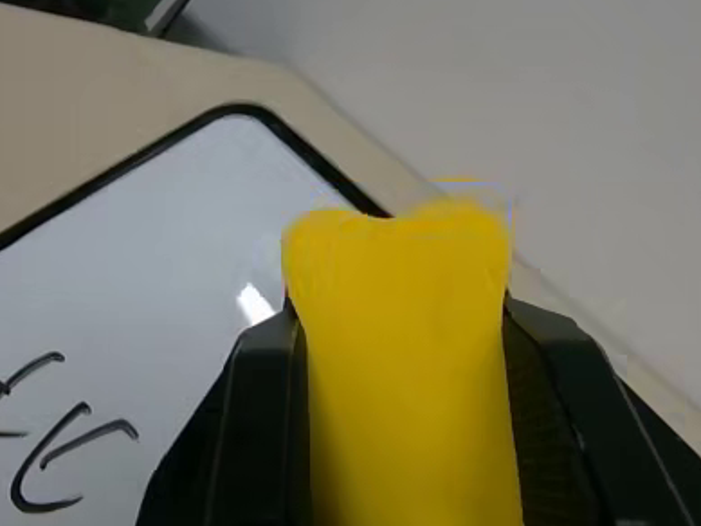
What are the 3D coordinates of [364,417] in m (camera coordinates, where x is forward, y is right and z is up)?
(0.088, 0.002, -0.019)

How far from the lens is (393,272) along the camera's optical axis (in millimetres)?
96

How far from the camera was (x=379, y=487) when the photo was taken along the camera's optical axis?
8.5 centimetres

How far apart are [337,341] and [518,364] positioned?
2.3 centimetres

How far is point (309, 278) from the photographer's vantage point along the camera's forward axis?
0.097 metres

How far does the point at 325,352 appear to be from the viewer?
9.1cm

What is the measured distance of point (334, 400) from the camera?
89 millimetres

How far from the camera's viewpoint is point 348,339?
0.092m

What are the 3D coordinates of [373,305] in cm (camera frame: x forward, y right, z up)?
(9.4, 0.3, -0.6)

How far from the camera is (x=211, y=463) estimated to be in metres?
0.067

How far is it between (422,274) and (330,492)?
0.101 feet

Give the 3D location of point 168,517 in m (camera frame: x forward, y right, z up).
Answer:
(0.064, -0.017, -0.023)

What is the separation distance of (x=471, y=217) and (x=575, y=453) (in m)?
0.044

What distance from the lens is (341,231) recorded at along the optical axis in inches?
3.95

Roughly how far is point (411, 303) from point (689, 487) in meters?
0.040

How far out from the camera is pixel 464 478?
0.086 meters
